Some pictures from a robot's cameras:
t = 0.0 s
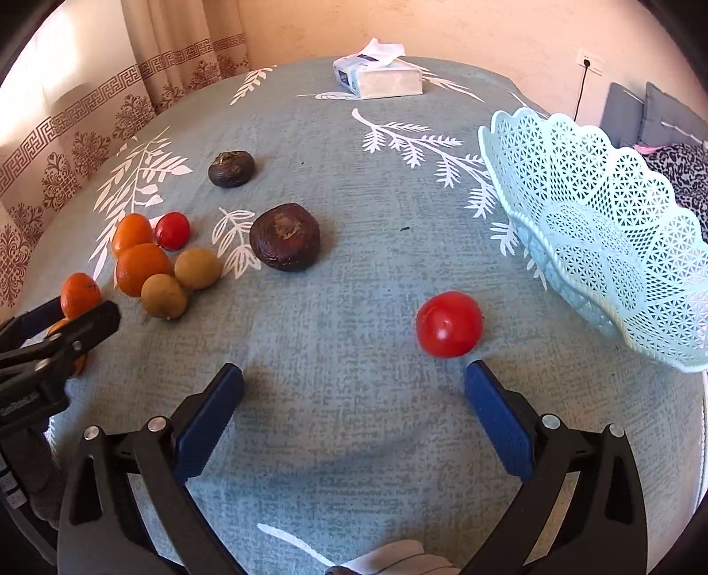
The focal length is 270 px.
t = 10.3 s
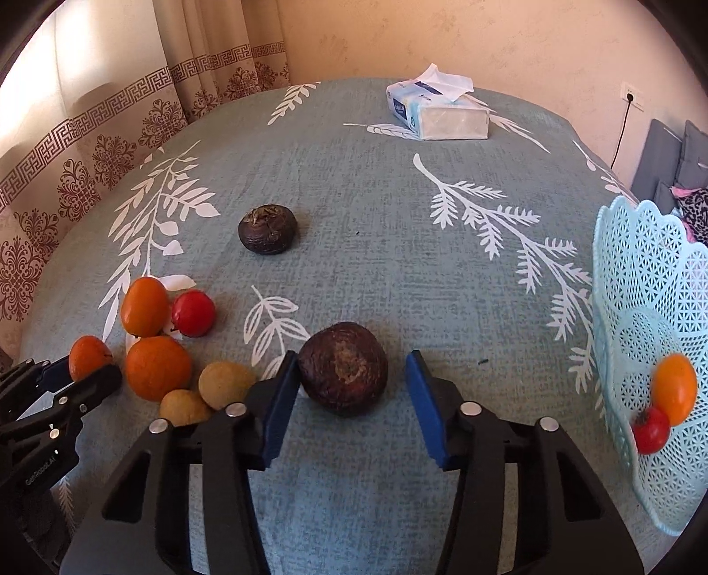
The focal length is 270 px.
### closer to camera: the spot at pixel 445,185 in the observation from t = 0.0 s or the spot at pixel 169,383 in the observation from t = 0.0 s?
It looks like the spot at pixel 169,383 in the observation from t = 0.0 s is nearer.

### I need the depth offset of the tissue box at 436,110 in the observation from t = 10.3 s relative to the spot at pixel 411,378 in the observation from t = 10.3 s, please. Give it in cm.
The gap is 12.6 centimetres.

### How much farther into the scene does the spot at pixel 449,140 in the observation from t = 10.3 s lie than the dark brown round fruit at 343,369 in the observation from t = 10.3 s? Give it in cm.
By about 15.1 centimetres.

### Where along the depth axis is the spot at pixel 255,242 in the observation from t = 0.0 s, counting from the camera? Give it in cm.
It's 13.6 centimetres away.

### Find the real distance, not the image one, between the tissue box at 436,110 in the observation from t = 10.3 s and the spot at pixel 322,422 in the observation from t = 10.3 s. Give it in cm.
Roughly 29.7 centimetres.

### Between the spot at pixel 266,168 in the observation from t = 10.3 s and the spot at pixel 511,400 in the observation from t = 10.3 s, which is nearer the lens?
Should be the spot at pixel 511,400 in the observation from t = 10.3 s.

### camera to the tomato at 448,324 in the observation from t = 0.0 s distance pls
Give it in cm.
Estimated at 9.9 centimetres.

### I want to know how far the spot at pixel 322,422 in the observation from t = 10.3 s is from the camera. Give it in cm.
It's about 11.2 centimetres away.

